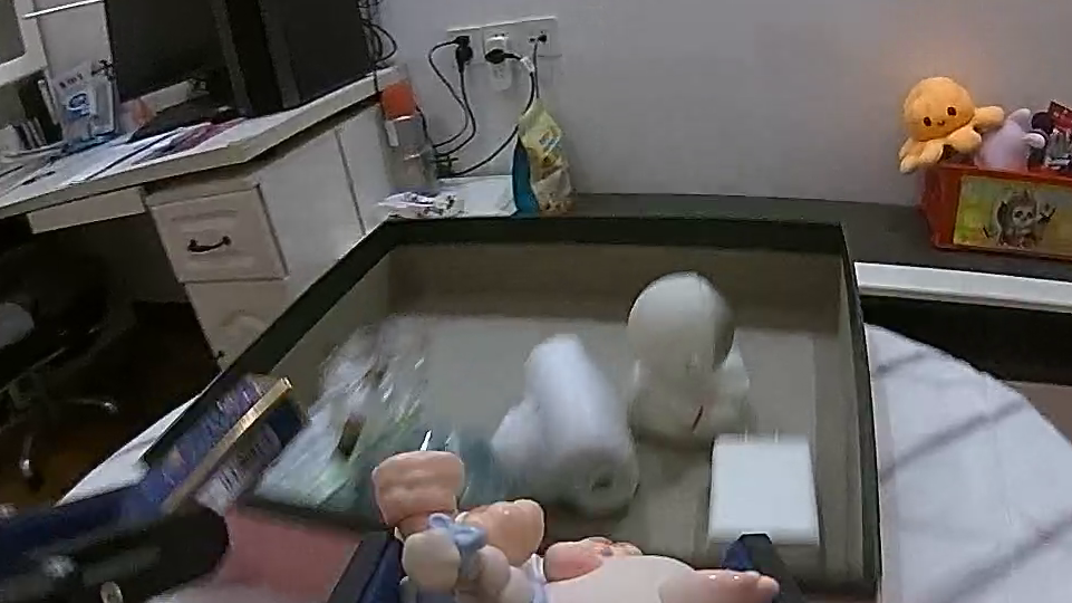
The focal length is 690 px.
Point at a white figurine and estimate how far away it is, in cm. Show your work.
Position in the image: (689, 380)
Endpoints: (687, 272), (689, 442)
Span in the image = √((689 - 687)² + (442 - 272)²) = 170 px
Actual span ≈ 6.9 cm
Distance from the camera = focal length × actual span / span in the image = 690 × 6.9 / 170 = 28.0 cm
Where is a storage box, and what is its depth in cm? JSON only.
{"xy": [1031, 213], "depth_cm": 94.8}
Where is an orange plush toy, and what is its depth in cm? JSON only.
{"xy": [944, 117], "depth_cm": 95.8}
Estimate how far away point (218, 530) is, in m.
0.143
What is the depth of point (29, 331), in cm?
141.1
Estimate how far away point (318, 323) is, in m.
0.356
